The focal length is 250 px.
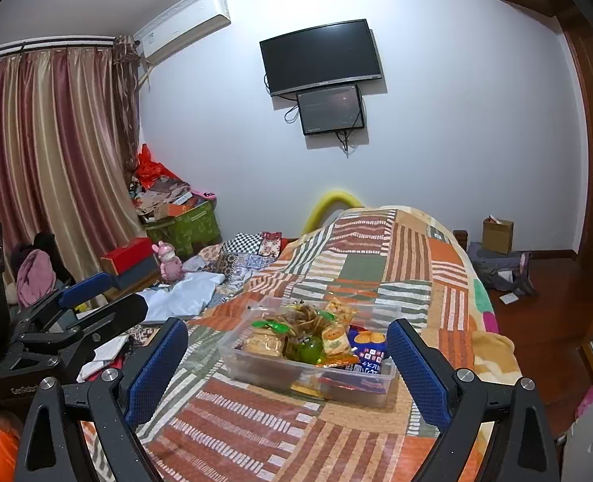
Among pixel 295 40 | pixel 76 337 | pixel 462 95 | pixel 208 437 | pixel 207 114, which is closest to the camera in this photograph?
pixel 76 337

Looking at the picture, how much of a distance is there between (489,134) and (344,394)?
5.738 feet

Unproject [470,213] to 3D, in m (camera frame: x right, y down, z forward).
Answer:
(1.195, -0.204, 1.439)

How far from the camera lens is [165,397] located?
12.88 inches

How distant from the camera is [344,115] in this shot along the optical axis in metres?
1.401

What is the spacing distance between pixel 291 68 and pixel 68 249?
189.9 cm

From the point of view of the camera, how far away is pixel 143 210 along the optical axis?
1.703 m

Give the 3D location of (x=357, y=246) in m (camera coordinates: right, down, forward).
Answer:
(0.173, 0.014, 0.707)

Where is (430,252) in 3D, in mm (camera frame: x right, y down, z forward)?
(373, 27, 634)

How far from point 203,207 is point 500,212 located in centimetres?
222.2

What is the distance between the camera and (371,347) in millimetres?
314

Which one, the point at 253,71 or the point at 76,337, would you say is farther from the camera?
the point at 253,71

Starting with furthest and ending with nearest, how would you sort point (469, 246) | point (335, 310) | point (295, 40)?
point (469, 246)
point (295, 40)
point (335, 310)

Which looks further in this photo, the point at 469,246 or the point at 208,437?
the point at 469,246

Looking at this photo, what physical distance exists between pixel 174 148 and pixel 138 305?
2.222 meters

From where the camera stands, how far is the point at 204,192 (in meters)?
2.019

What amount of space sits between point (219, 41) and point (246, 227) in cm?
157.0

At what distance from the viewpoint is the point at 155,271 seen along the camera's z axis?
1221mm

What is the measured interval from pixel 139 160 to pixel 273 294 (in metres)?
2.097

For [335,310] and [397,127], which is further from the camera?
[397,127]

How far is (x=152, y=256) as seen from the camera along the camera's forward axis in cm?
121.9

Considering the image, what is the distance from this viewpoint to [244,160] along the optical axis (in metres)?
1.808

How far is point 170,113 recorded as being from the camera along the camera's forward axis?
1806 mm
